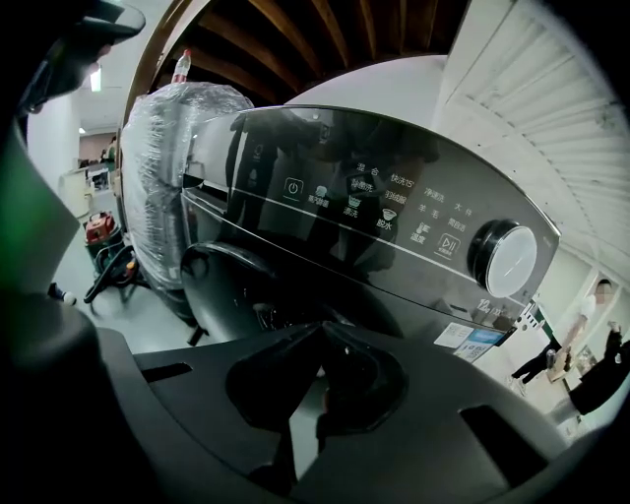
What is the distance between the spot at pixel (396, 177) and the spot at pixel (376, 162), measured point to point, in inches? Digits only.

0.7

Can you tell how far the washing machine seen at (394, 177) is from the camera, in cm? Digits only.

8.8

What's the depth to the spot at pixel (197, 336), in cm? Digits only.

53.7

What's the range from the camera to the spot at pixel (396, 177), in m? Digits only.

0.087

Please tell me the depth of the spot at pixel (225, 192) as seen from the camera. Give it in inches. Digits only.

6.0

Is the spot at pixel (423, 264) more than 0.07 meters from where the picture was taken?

Yes

